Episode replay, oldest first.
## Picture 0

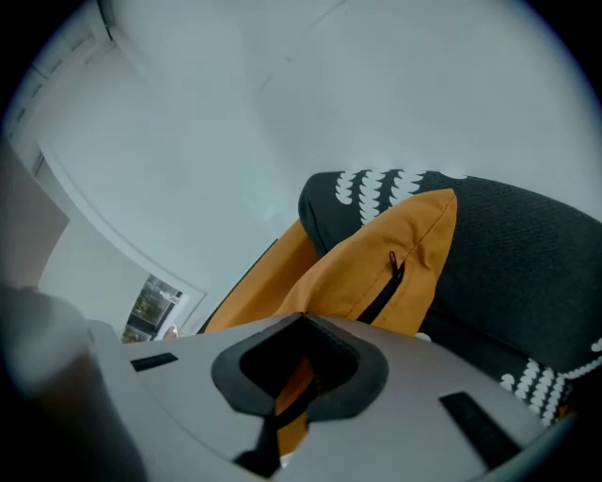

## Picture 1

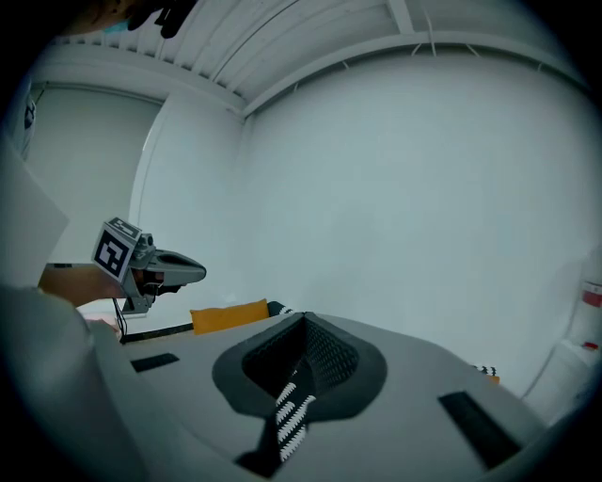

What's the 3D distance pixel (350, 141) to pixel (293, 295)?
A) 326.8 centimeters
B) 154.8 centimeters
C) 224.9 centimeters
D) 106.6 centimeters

D

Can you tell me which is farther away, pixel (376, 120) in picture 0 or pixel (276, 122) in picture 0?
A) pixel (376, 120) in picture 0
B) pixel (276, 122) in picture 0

B

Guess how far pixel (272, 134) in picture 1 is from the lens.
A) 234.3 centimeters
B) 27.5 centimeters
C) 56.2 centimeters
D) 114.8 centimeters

D

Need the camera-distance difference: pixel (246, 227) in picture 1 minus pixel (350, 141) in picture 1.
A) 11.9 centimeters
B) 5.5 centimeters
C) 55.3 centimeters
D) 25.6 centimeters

C

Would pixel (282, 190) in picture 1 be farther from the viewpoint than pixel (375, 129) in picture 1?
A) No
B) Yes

B

